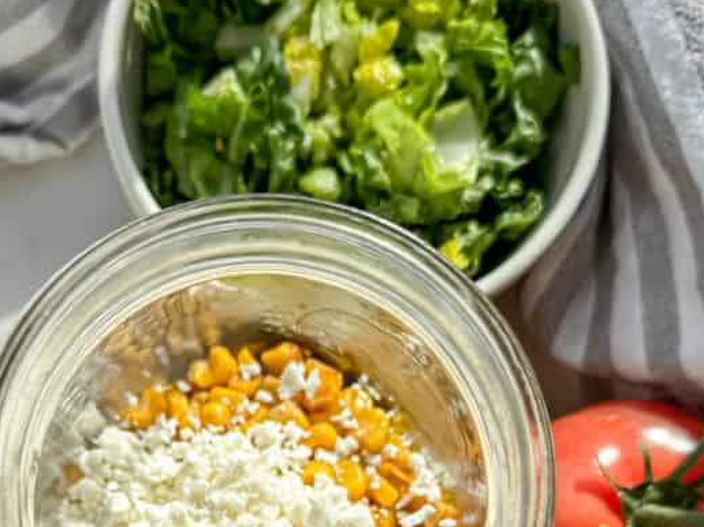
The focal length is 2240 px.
1. How much distance separates the camera from the chopped romaine lettuce?
Roughly 47.6 cm.
2. Can you tell how far the tomato calyx seen at <658, 497> is from the camera?
44.9 cm.
